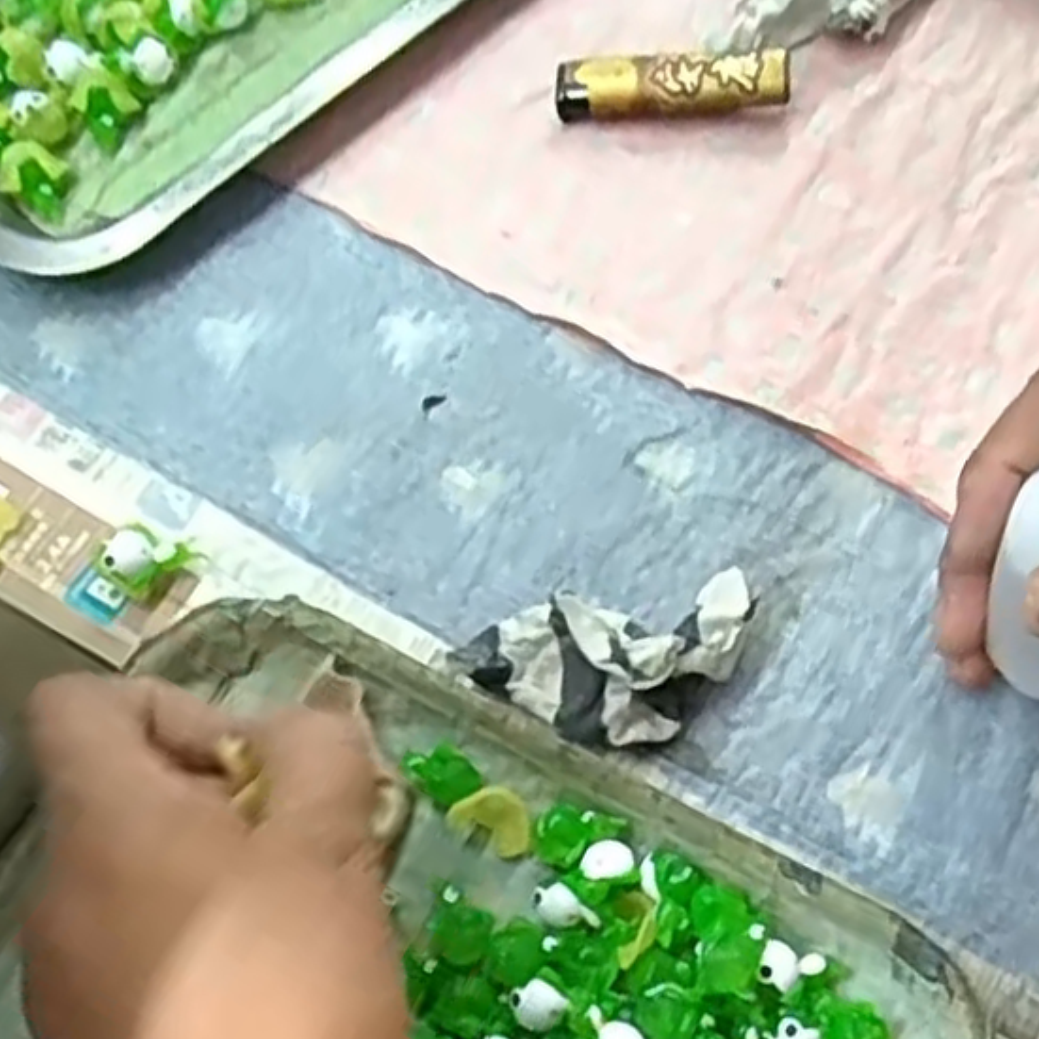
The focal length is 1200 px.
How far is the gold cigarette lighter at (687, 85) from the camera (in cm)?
40.9
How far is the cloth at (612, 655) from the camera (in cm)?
34.8
